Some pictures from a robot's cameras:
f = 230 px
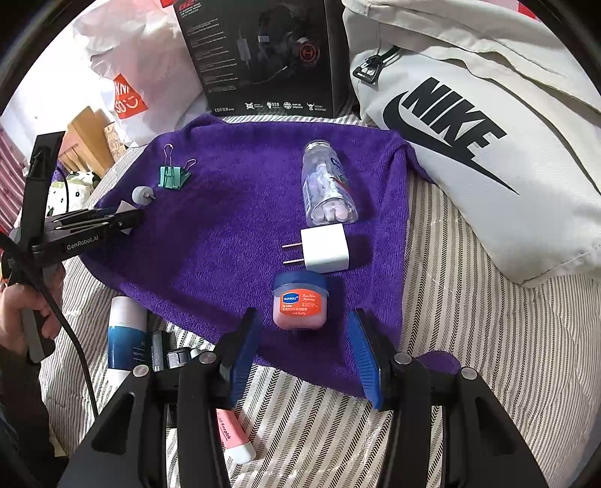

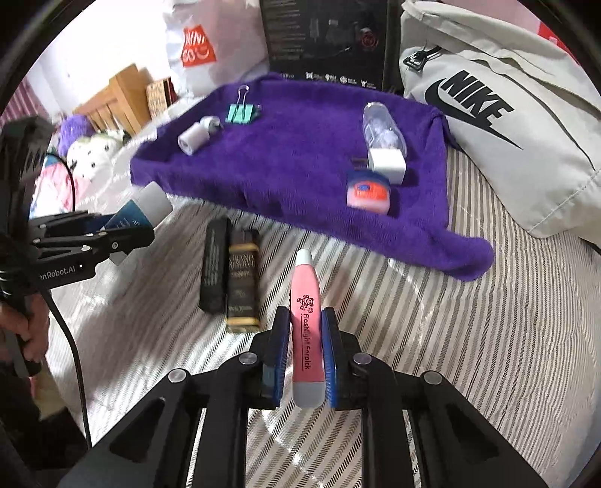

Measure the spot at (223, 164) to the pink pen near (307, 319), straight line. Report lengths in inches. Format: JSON {"result_in": 7.6}
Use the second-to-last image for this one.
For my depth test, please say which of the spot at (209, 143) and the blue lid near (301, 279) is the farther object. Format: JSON {"result": "spot at (209, 143)"}
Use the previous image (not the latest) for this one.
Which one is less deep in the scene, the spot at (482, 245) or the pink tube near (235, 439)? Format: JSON {"result": "pink tube near (235, 439)"}
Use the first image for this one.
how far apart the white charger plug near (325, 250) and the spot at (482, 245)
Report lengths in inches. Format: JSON {"result_in": 5.5}
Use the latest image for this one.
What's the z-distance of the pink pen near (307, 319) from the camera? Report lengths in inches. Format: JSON {"result_in": 4.5}
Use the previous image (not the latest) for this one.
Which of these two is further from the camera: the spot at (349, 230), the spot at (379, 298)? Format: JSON {"result": "spot at (349, 230)"}
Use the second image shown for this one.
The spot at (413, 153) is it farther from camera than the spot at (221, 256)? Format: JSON {"result": true}
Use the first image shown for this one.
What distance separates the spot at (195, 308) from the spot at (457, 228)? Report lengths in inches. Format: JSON {"result_in": 9.0}
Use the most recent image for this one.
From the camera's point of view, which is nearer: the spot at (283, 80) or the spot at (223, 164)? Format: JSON {"result": "spot at (223, 164)"}
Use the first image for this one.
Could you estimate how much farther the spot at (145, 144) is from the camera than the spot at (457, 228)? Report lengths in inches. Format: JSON {"result_in": 6.2}
